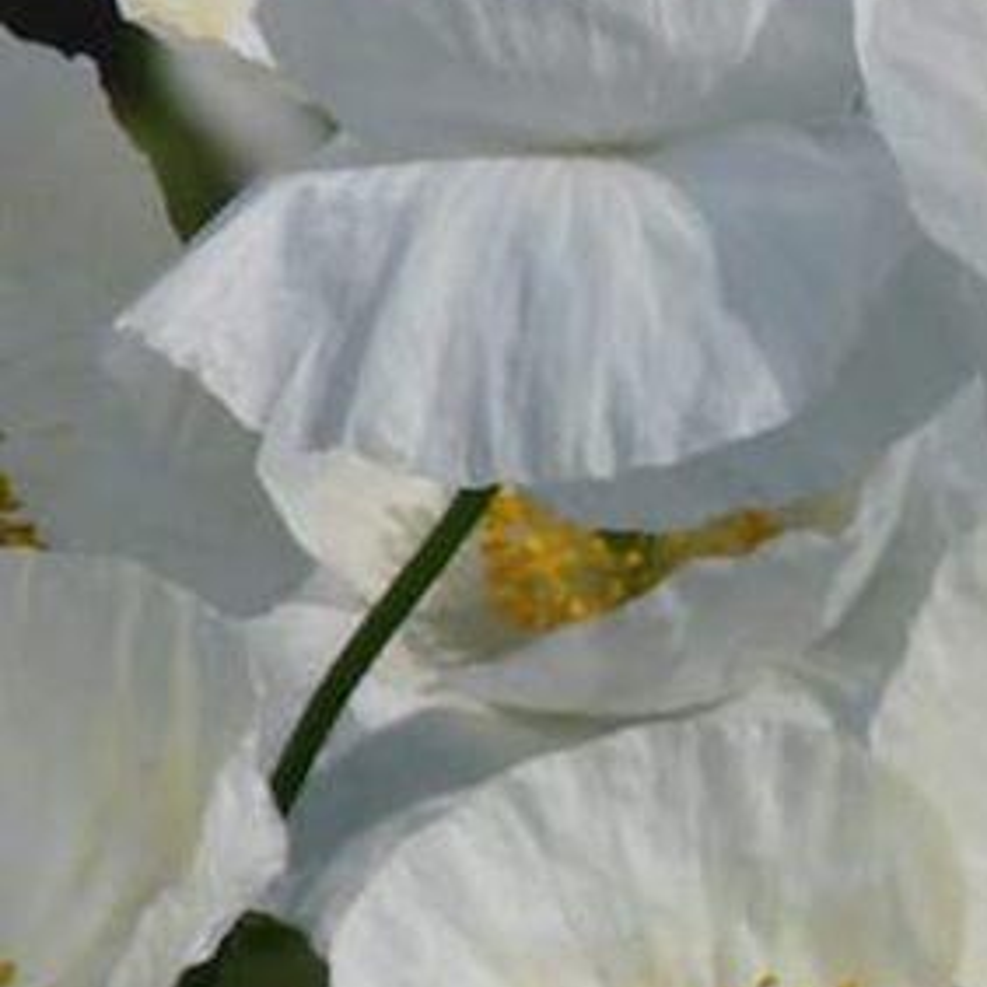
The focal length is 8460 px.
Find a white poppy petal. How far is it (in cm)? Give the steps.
Pixel: (537, 302)
Edges: (124, 330), (894, 267)
Apparent span = √((894 − 124)² + (330 − 267)²) = 773 px
Actual span ≈ 5.9 cm
Distance = focal length × actual span ÷ apparent span = 8460 × 5.9 ÷ 773 = 64.6 cm
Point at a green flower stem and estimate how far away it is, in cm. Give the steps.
Pixel: (372, 642)
Edges: (274, 799), (477, 488)
Apparent span = √((477 − 274)² + (799 − 488)²) = 371 px
Actual span ≈ 2.9 cm
Distance = focal length × actual span ÷ apparent span = 8460 × 2.9 ÷ 371 = 66.1 cm
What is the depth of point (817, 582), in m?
0.681
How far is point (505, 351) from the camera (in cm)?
64.5
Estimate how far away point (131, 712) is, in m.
0.637
